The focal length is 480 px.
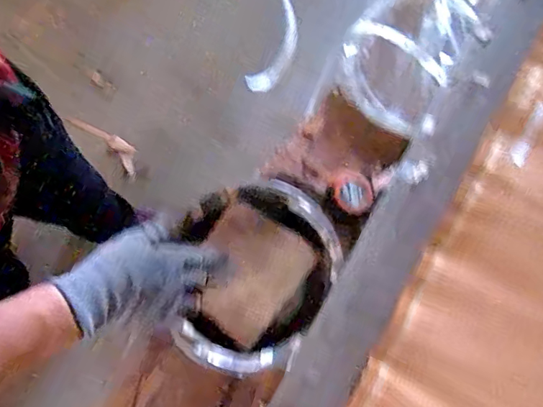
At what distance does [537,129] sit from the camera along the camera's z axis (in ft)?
1.425

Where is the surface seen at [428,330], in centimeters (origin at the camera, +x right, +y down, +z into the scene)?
(13.2, 10.7, 40.6)

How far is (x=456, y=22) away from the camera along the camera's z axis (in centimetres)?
64.9

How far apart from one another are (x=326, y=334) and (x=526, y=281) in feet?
0.577

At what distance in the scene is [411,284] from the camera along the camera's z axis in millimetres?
418

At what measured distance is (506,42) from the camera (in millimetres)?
456

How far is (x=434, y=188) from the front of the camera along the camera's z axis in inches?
16.95

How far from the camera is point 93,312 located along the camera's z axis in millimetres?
401

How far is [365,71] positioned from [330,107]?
64mm

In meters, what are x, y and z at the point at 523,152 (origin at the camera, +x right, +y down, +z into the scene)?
(0.222, -0.045, 0.426)

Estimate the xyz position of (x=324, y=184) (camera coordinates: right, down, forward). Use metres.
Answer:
(0.066, -0.024, 0.601)

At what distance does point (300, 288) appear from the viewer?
54.4 cm

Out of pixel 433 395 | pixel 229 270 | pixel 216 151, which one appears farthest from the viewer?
pixel 216 151

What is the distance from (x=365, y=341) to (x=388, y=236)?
0.094 meters

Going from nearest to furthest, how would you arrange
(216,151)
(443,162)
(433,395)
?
(433,395), (443,162), (216,151)

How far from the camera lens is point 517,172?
42.3 centimetres

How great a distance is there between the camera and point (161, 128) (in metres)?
1.310

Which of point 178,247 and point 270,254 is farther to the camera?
point 270,254

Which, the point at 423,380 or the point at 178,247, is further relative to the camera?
the point at 178,247

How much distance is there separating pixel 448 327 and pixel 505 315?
4.9cm

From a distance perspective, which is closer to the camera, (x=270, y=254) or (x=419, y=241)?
(x=419, y=241)

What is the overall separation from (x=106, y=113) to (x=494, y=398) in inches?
46.83

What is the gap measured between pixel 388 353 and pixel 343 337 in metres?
0.039
